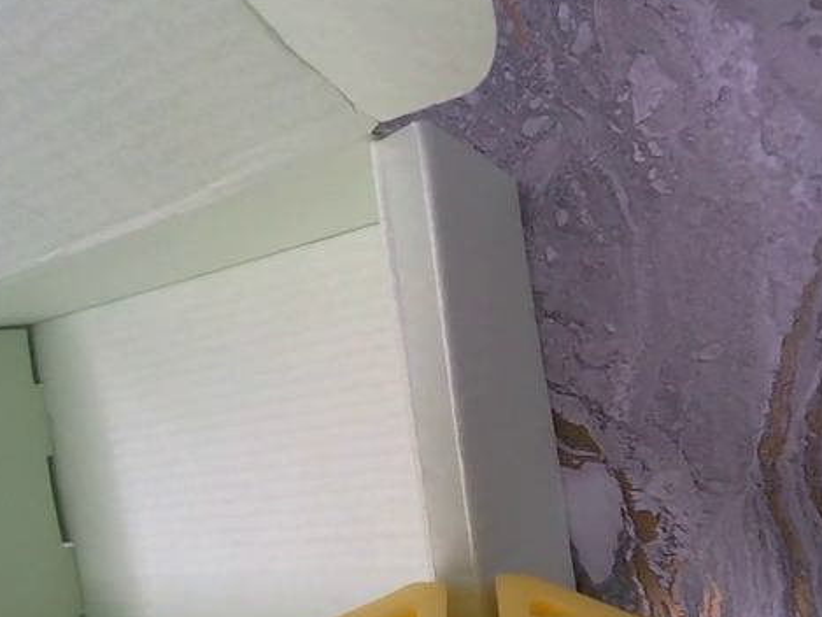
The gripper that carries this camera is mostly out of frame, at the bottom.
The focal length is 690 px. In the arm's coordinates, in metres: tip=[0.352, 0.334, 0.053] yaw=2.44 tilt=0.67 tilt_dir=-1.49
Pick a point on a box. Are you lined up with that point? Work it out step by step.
Box: pixel (239, 460)
Where the gripper would land if lowered vertically: (530, 574)
Error right in the image: about -0.081 m
Error up in the image: about 0.013 m
Image right, in the arm's axes = (cos(yaw), sin(yaw)) = (cos(2.44), sin(2.44)) = (-0.764, 0.645)
Image up, in the arm's axes = (-sin(yaw), cos(yaw)) = (-0.645, -0.764)
Move = error right * image right + error up * image up = -0.081 * (-0.764, 0.645) + 0.013 * (-0.645, -0.764) = (0.053, -0.062) m
New position = tip + move = (0.352, 0.334) + (0.053, -0.062) = (0.405, 0.272) m
Length of the move = sqrt(0.053^2 + (-0.062)^2) = 0.082 m
Lined up (within 0.02 m)? 0.082 >= 0.02, so no
